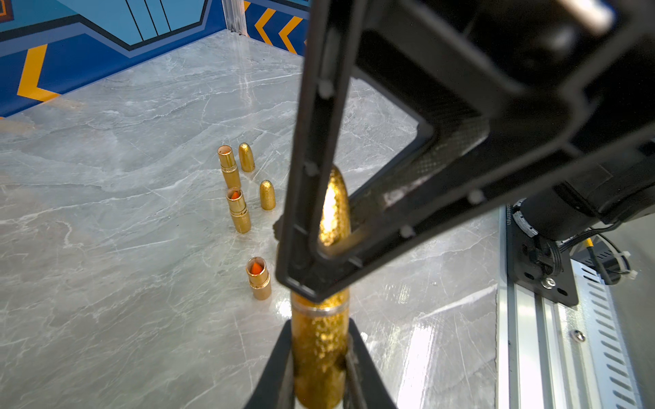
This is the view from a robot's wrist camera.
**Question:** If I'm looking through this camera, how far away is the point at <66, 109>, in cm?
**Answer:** 37.0 cm, roughly.

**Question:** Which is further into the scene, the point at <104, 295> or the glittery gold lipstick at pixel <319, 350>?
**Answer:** The farther one is the point at <104, 295>.

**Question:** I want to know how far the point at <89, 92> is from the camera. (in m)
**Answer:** 0.402 m, roughly.

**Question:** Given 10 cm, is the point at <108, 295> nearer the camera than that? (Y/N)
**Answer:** N

